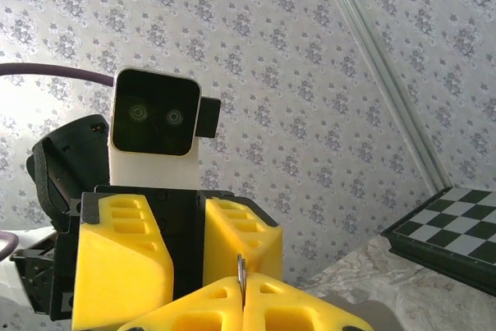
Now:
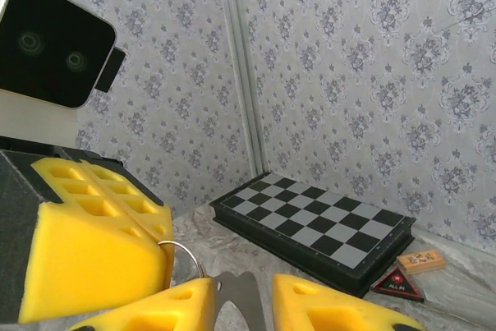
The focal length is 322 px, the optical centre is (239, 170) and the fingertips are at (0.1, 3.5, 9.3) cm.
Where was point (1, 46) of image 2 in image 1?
[119, 121]
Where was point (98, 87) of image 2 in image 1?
[200, 134]
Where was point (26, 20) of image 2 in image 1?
[133, 97]
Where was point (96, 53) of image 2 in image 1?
[189, 107]
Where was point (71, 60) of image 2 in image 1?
[172, 117]
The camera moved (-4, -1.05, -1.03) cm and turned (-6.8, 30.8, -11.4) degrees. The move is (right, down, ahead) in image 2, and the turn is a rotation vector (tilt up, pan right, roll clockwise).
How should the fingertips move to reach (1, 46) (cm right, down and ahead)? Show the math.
In image 1: (119, 121)
Lens distortion: small
Corrected for the turn = (119, 121) rotated by (6.8, -30.8, 11.4) degrees = (-145, -14)
Disparity in x = -145 - 1 = -146 px
Pixels from centre = -145 - 239 = -384 px
Depth = (focal length * move right - pixels from centre * move ahead) / disparity = (322 * (-4) - (-384) * (-1.03)) / (-146) = (-1288 - 395.52) / (-146) = -1683.52 / (-146) = 11.5 cm
Right of the camera = (x - centre x) * depth / focal length = (1 - 239) * 11.5 / 322 = -8.5 cm
Down from the camera = (y - centre y) * depth / focal length = (46 - 170) * 11.5 / 322 = -4.4 cm
Offset = (right, down, depth) - fingertips = (-8.5, -4.4, 11.5) - (0.1, 3.5, 9.3) = (-8.6, -7.9, 2.2) cm
Between the fingers? no
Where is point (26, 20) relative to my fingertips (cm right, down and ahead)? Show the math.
In image 1: (133, 97)
Lens distortion: small
Corrected for the turn = (133, 97) rotated by (6.8, -30.8, 11.4) degrees = (-109, -40)
Disparity in x = -109 - 26 = -135 px
Pixels from centre = -109 - 239 = -348 px
Depth = (focal length * move right - pixels from centre * move ahead) / disparity = (322 * (-4) - (-348) * (-1.03)) / (-135) = (-1288 - 358.44) / (-135) = -1646.44 / (-135) = 12.2 cm
Right of the camera ≈ -8.2 cm
Down from the camera ≈ -5.8 cm
Offset = (right, down, depth) - fingertips = (-8.2, -5.8, 12.2) - (0.1, 3.5, 9.3) = (-8.3, -9.3, 2.9) cm
Between the fingers? no
